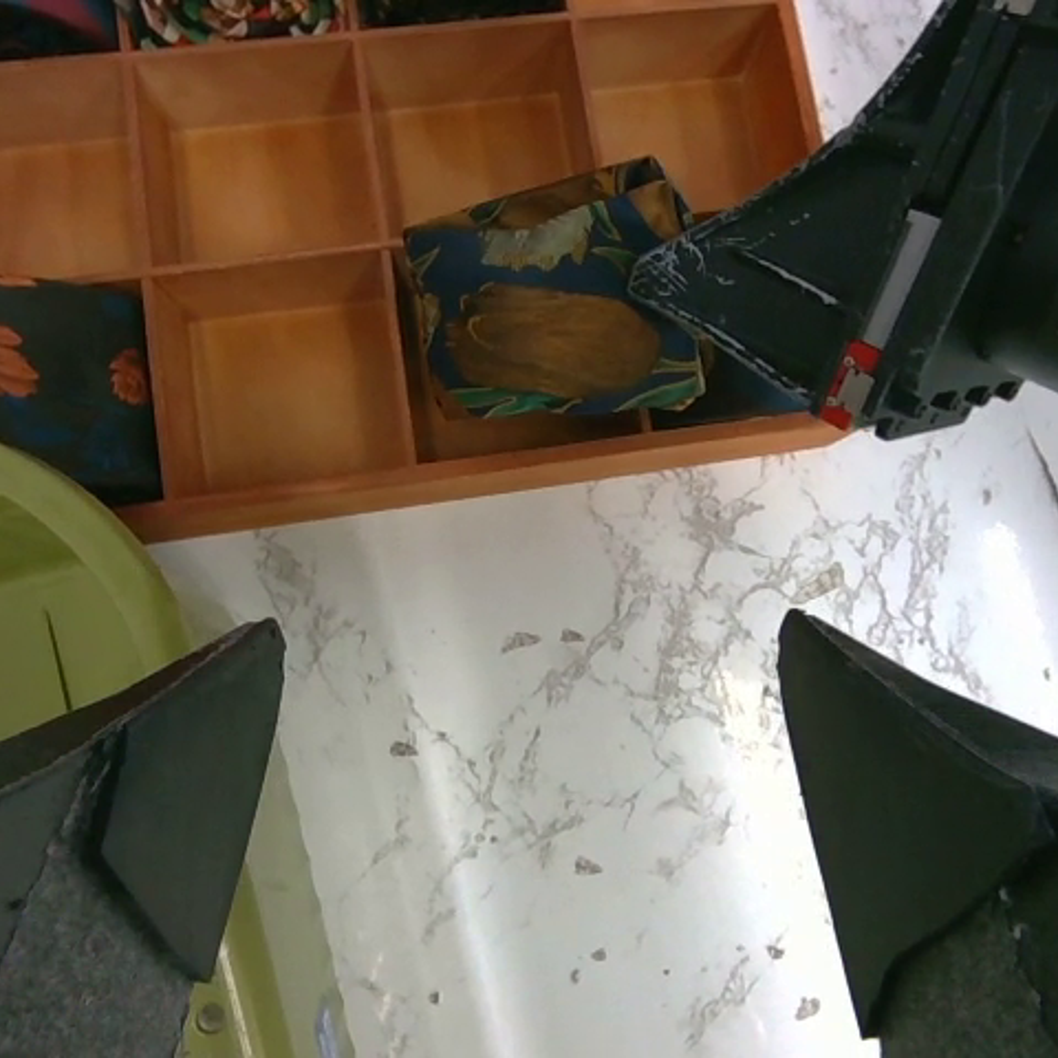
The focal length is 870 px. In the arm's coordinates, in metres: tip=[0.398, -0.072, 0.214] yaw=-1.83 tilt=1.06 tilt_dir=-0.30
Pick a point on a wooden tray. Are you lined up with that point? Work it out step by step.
Wooden tray: at (232, 181)
Where the gripper would land, going straight down: (498, 668)
Offset right in the image ≈ -0.113 m
Offset up in the image ≈ 0.199 m
Image right, in the arm's axes = (cos(yaw), sin(yaw)) = (cos(-1.83), sin(-1.83)) = (-0.256, -0.967)
Image up, in the arm's axes = (-sin(yaw), cos(yaw)) = (0.967, -0.256)
Move = offset right × image right + offset up × image up = -0.113 × (-0.256, -0.967) + 0.199 × (0.967, -0.256) = (0.221, 0.058) m
Target = tip + move = (0.398, -0.072) + (0.221, 0.058) = (0.619, -0.014) m
Distance to move = √(0.221² + 0.058²) = 0.228 m
Lined up (within 0.02 m)? 0.228 ≥ 0.02, so no
